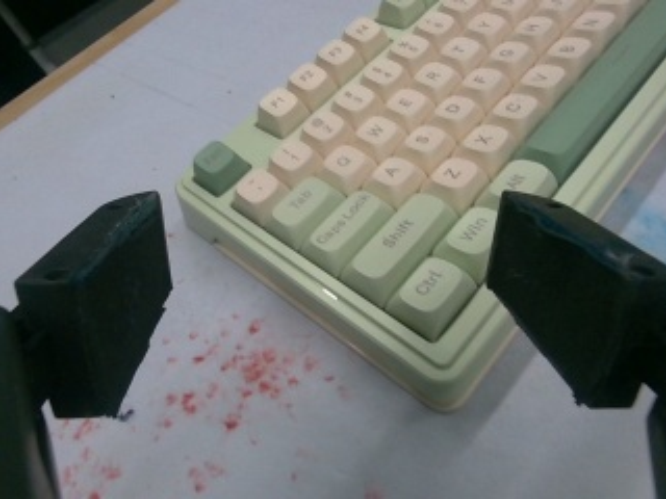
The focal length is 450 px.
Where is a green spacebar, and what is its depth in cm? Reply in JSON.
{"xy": [558, 144], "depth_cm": 14.9}
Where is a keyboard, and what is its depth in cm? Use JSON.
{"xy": [469, 98], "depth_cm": 17.1}
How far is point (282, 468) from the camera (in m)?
0.141
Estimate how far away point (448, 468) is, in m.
0.128
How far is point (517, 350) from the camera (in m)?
0.142
